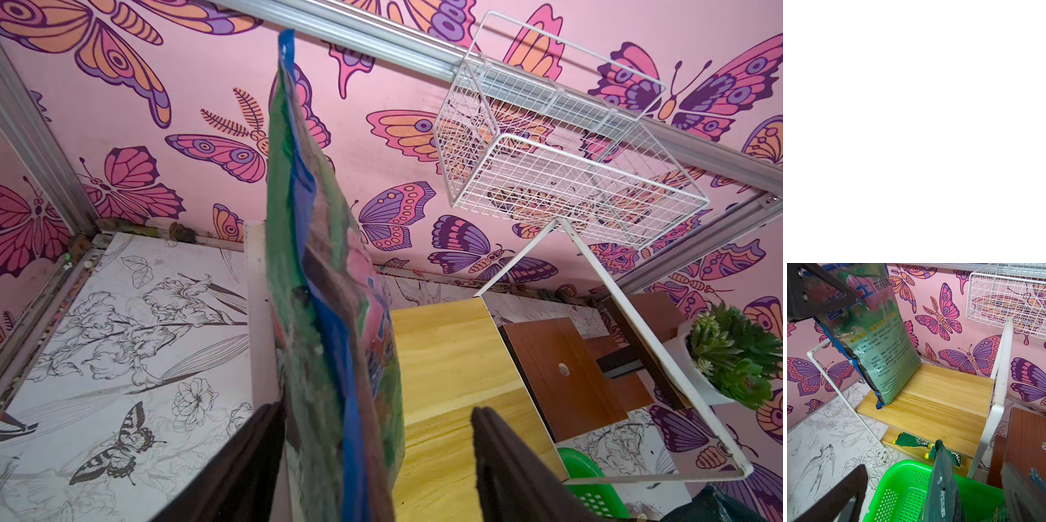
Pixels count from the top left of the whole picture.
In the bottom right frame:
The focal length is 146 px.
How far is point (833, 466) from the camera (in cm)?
46.6
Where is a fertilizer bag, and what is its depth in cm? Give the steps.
Pixel: (877, 353)
Edge pixels: (833, 344), (902, 319)
Span in pixels = sqrt((902 - 833)**2 + (344 - 319)**2) = 73 px
True span ~ 13.8 cm
Distance from the camera = focal length * true span / span in pixels = 146 * 13.8 / 73 = 27.6 cm
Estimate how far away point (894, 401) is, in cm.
35.1
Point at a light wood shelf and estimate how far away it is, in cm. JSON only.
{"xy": [933, 402], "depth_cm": 34.1}
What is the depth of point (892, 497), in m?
0.361
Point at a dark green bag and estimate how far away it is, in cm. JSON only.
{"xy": [942, 487], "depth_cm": 15.3}
